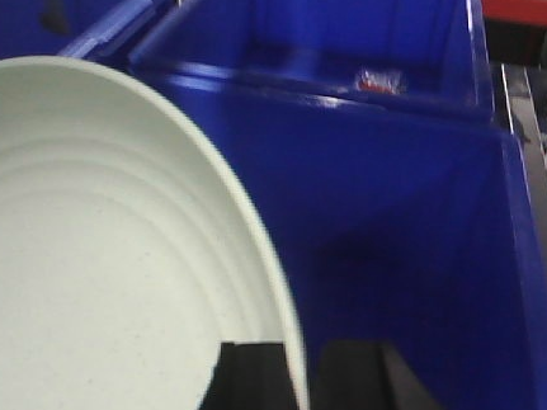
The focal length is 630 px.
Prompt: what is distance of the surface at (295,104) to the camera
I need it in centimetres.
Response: approx. 56.0 cm

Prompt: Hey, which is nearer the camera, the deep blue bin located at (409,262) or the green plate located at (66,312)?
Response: the green plate

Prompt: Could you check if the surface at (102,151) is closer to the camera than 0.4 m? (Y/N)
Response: Y

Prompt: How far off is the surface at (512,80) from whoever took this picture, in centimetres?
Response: approx. 90.3 cm

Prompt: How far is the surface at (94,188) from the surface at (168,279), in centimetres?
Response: approx. 3.3 cm

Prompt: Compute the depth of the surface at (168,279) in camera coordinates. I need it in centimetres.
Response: approx. 16.4 cm

